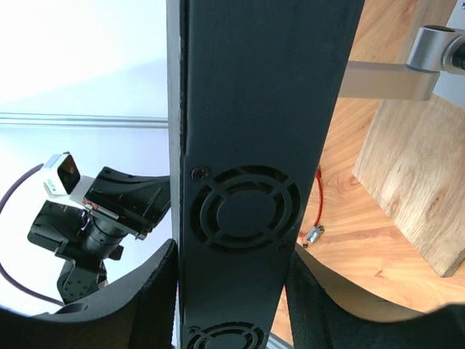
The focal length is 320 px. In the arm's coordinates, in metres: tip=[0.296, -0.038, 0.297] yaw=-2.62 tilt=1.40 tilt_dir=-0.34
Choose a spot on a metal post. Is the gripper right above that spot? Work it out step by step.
Metal post: at (440, 62)
Going straight down, the gripper lands: right of the image
Offset right in the image ≈ -0.095 m
Offset up in the image ≈ 0.142 m
Image right, in the arm's axes = (cos(yaw), sin(yaw)) = (cos(-2.62), sin(-2.62)) = (-0.867, -0.498)
Image up, in the arm's axes = (-sin(yaw), cos(yaw)) = (0.498, -0.867)
Move = offset right × image right + offset up × image up = -0.095 × (-0.867, -0.498) + 0.142 × (0.498, -0.867) = (0.153, -0.076) m
Goal = tip + move = (0.296, -0.038) + (0.153, -0.076) = (0.449, -0.114) m
Distance to move = √(0.153² + (-0.076)²) = 0.171 m
Lined up (within 0.02 m)? 0.171 ≥ 0.02, so no
